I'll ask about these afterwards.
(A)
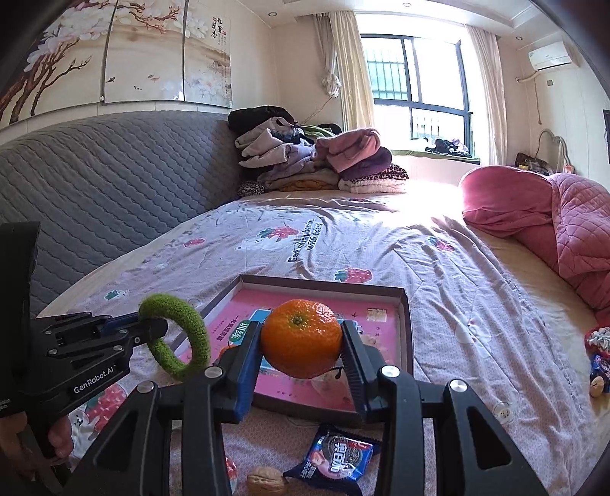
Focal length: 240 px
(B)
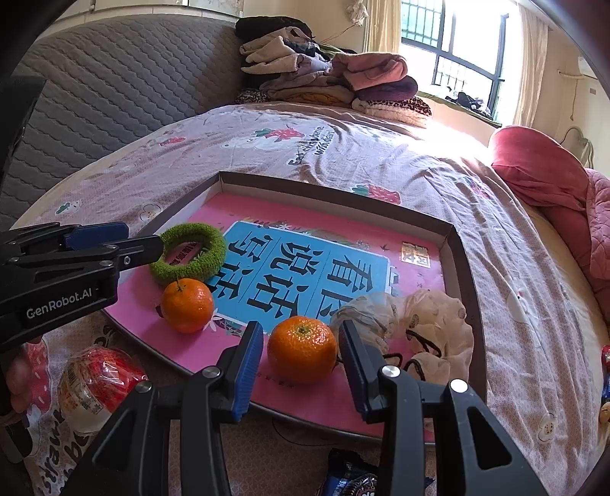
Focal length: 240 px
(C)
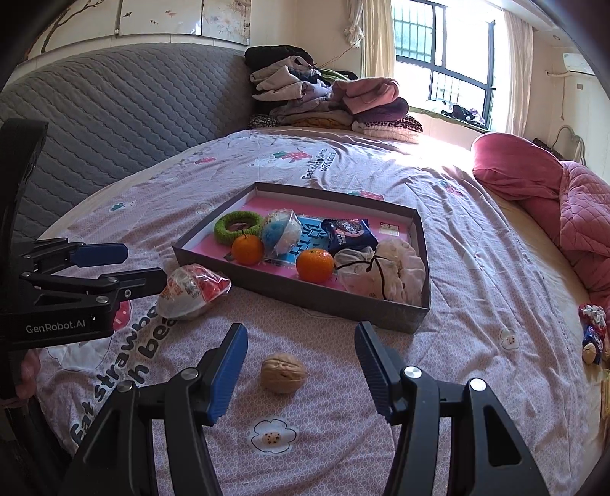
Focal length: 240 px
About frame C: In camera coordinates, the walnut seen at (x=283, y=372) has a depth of 156 millimeters.
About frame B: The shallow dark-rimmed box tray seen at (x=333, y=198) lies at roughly 259 millimeters from the camera.
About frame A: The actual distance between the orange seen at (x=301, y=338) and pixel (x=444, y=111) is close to 3769 millimeters.
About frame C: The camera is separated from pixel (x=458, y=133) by 1943 millimeters.
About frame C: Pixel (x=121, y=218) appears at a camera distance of 372 millimeters.
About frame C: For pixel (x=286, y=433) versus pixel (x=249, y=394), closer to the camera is pixel (x=286, y=433).
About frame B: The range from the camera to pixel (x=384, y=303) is 150 millimeters.
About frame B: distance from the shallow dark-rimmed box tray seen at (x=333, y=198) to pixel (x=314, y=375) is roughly 198 millimeters
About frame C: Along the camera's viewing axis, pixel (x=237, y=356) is 98 millimeters out.
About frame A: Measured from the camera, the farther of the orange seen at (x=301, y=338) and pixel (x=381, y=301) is pixel (x=381, y=301).
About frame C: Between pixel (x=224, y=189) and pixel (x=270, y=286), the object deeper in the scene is pixel (x=224, y=189).
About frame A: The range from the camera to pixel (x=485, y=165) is 1900 millimeters.
